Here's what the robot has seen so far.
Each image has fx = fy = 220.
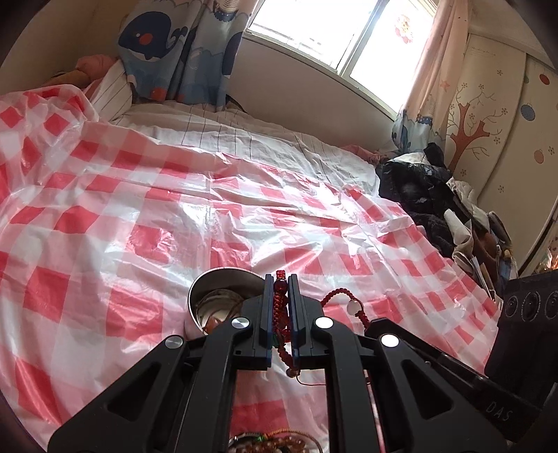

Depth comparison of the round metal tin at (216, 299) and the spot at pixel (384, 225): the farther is the spot at pixel (384, 225).
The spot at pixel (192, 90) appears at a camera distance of 26 in.
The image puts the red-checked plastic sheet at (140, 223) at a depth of 10 in.
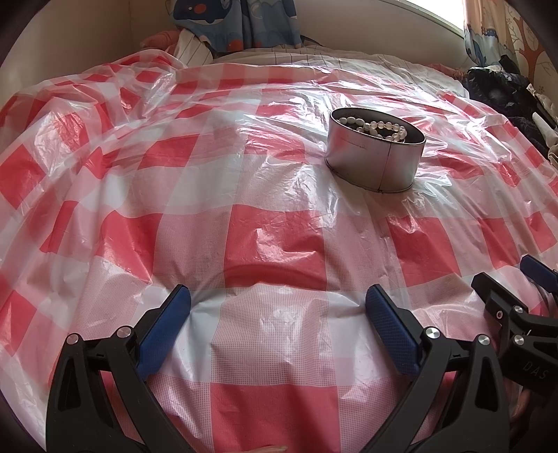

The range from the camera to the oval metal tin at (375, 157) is 6 in.
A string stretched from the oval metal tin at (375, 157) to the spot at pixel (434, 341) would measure 6 in.
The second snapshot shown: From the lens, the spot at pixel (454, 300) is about 4 in away.
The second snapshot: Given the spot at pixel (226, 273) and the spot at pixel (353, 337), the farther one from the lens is the spot at pixel (226, 273).
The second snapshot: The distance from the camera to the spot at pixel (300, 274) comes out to 4 in.
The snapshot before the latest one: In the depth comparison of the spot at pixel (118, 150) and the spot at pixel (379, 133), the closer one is the spot at pixel (118, 150).
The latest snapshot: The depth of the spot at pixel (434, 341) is 2 in.
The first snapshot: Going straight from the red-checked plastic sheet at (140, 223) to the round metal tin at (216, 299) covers 6 in.
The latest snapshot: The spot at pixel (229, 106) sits 10 in from the camera.
